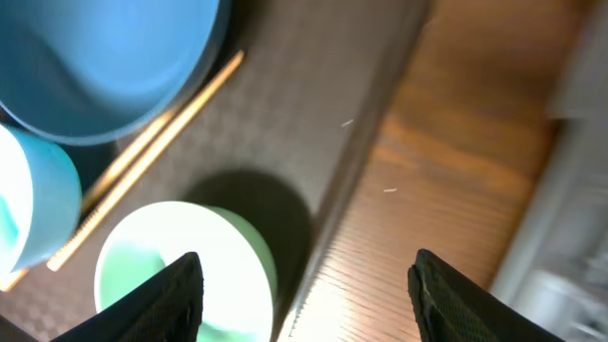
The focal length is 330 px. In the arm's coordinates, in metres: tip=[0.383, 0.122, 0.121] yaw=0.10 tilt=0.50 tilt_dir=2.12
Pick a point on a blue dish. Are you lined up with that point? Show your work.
Blue dish: at (102, 46)
Going straight down, the gripper lands at: (345, 215)
Error right in the image: about -0.194 m
Error up in the image: about 0.129 m
Image right, in the arm's axes = (cos(yaw), sin(yaw)) = (cos(0.10), sin(0.10)) = (0.995, 0.100)
Image up, in the arm's axes = (-sin(yaw), cos(yaw)) = (-0.100, 0.995)
Move = error right * image right + error up * image up = -0.194 * (0.995, 0.100) + 0.129 * (-0.100, 0.995) = (-0.206, 0.109) m
Target = tip + move = (0.383, 0.122) + (-0.206, 0.109) = (0.177, 0.231) m
Length of the move = sqrt((-0.206)^2 + 0.109^2) = 0.233 m
Lined up (within 0.02 m)? 0.233 >= 0.02, so no
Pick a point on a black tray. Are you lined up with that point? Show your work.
Black tray: at (265, 157)
Going straight down, the gripper lands at: (345, 215)
Error right in the image: about -0.056 m
Error up in the image: about 0.039 m
Image right, in the arm's axes = (cos(yaw), sin(yaw)) = (cos(0.10), sin(0.10)) = (0.995, 0.100)
Image up, in the arm's axes = (-sin(yaw), cos(yaw)) = (-0.100, 0.995)
Move = error right * image right + error up * image up = -0.056 * (0.995, 0.100) + 0.039 * (-0.100, 0.995) = (-0.060, 0.033) m
Target = tip + move = (0.383, 0.122) + (-0.060, 0.033) = (0.323, 0.155) m
Length of the move = sqrt((-0.060)^2 + 0.033^2) = 0.068 m
Lined up (within 0.02 m)? 0.068 >= 0.02, so no
